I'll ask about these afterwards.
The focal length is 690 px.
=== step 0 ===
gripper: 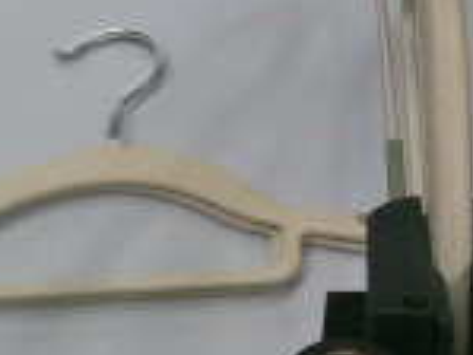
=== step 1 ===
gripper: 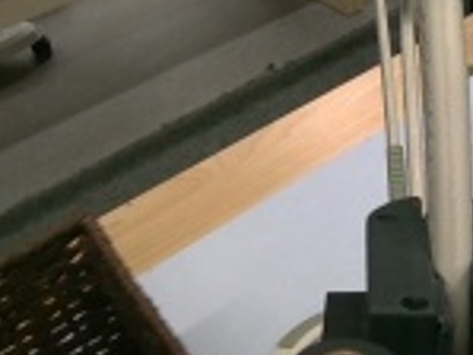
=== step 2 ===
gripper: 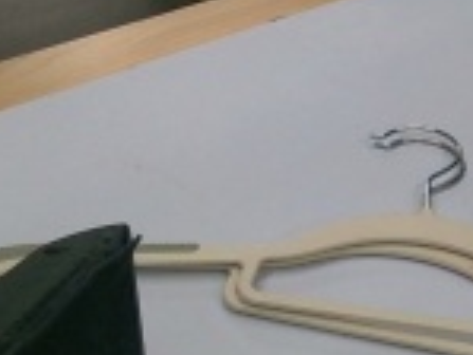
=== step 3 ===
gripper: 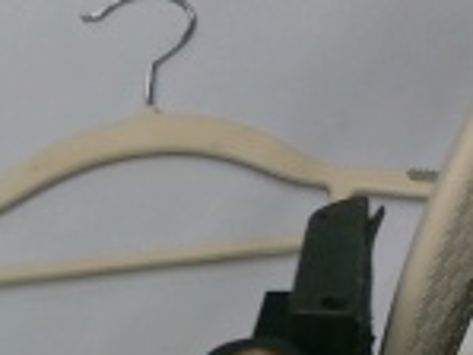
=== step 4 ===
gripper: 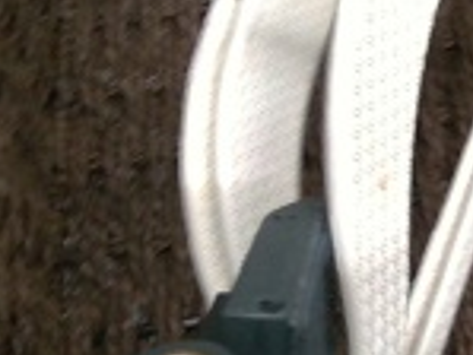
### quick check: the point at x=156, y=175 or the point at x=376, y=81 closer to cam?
point at x=376, y=81

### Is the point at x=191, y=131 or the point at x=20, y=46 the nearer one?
point at x=191, y=131

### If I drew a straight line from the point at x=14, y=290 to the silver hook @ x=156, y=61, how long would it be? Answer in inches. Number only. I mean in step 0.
5.2

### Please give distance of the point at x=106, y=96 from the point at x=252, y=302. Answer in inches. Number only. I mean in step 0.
5.3

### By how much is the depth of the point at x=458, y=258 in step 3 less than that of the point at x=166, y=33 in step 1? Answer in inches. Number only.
74.5

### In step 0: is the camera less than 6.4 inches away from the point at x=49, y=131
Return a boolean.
false

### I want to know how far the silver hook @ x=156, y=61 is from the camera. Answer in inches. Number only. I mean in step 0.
13.8

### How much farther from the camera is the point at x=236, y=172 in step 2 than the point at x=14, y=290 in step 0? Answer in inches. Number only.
4.1

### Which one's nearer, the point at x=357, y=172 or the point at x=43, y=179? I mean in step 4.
point at x=357, y=172

